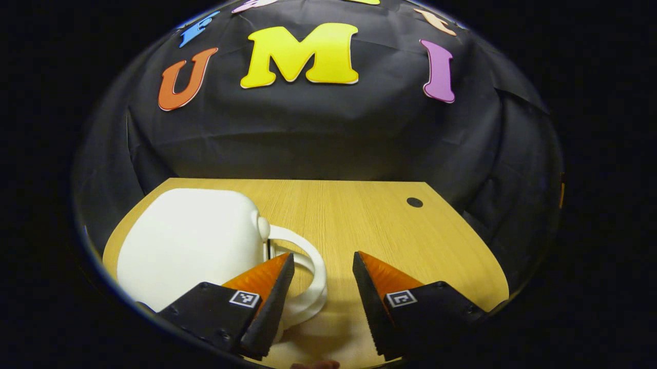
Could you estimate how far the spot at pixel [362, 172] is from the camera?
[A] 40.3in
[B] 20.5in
[B] 20.5in
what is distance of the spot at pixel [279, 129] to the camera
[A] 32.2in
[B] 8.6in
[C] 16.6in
[C] 16.6in
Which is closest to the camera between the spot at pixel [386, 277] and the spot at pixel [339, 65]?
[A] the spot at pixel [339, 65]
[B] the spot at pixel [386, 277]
[B] the spot at pixel [386, 277]
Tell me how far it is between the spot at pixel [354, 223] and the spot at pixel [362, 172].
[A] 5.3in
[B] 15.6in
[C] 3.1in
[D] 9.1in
[D] 9.1in
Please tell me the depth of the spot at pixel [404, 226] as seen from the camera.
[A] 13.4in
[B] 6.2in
[A] 13.4in
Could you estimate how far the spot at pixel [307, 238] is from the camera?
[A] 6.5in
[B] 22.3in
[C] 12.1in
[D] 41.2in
[C] 12.1in
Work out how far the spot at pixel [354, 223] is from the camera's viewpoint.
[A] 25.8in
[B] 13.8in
[B] 13.8in
